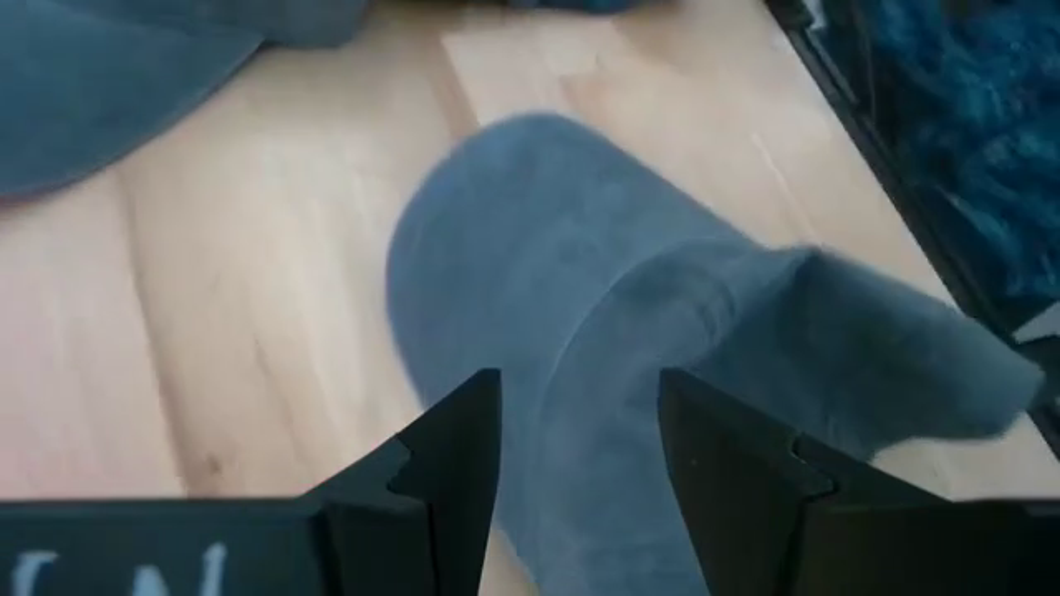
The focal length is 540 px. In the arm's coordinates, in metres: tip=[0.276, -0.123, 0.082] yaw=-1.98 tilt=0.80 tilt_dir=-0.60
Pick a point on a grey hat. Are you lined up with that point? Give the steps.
Grey hat: at (111, 63)
Where the gripper would land if it went straight down: (527, 450)
Error right in the picture ~ -0.152 m
Error up in the picture ~ 0.126 m
Picture right, in the arm's axes = (cos(yaw), sin(yaw)) = (cos(-1.98), sin(-1.98)) = (-0.398, -0.917)
Picture up, in the arm's axes = (-sin(yaw), cos(yaw)) = (0.917, -0.398)
Move = error right * picture right + error up * picture up = -0.152 * (-0.398, -0.917) + 0.126 * (0.917, -0.398) = (0.176, 0.089) m
Target = tip + move = (0.276, -0.123) + (0.176, 0.089) = (0.452, -0.034) m
Length of the move = sqrt(0.176**2 + 0.089**2) = 0.197 m
Lined up (within 0.02 m)? 0.197 >= 0.02, so no
